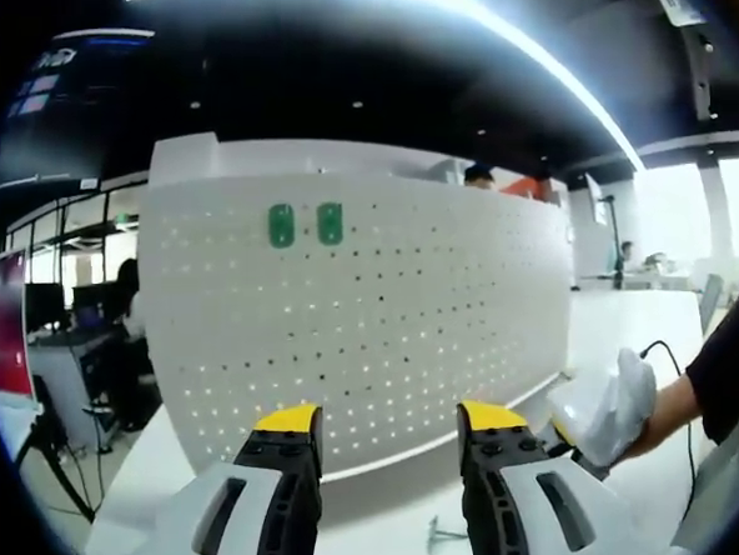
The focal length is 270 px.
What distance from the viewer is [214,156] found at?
2.250 m

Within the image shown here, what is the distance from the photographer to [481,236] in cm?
35.0

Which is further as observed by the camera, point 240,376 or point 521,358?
point 521,358

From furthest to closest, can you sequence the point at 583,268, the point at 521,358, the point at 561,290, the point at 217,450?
the point at 583,268 > the point at 561,290 > the point at 521,358 > the point at 217,450

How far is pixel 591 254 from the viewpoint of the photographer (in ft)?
11.800

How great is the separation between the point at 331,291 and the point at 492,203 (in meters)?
0.272

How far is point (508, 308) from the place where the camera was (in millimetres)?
374

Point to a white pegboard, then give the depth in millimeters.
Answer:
[356, 314], 284 millimeters

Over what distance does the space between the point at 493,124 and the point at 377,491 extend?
340.7 centimetres

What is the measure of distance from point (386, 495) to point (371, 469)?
0.054 metres

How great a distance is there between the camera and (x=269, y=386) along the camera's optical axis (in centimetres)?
24.9

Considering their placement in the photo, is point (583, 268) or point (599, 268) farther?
point (583, 268)

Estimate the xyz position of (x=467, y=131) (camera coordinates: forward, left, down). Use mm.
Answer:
(2692, -1149, -1761)

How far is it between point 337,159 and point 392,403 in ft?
9.395

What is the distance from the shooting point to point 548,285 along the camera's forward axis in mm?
419

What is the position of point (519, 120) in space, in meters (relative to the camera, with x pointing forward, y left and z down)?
(2.392, -1.761, -1.898)

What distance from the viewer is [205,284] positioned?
0.746ft

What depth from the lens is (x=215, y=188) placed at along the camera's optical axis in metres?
0.228
